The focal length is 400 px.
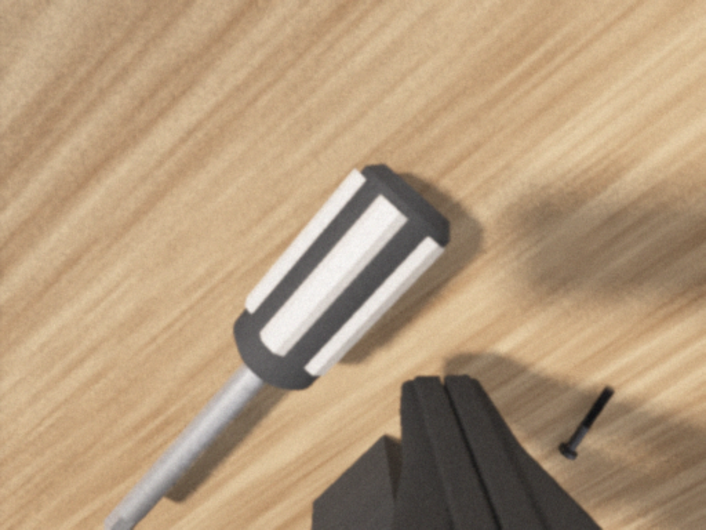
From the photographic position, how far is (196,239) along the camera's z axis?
102mm

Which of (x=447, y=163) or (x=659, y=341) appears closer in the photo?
(x=447, y=163)

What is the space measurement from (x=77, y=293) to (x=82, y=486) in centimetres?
6.9

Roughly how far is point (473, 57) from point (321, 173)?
0.142 ft

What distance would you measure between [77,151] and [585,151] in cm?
12.2

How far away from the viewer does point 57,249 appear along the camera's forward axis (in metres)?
0.10

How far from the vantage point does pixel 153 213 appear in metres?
0.10

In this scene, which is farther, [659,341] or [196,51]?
[659,341]

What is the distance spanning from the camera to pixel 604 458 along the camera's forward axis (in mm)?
134

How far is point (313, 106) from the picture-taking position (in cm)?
9.2

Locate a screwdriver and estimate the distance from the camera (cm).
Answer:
(309, 311), 8.1 cm

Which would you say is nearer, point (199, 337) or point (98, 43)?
point (98, 43)

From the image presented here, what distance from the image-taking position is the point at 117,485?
0.423ft

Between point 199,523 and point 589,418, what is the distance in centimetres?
13.3

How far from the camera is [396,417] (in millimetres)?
124

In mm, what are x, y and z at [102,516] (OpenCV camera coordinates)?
(-84, 84, 133)

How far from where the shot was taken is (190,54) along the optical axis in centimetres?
8.8

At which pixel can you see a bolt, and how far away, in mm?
[585,424], 124 mm

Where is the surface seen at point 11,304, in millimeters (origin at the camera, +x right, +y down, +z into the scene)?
(-91, 10, 106)
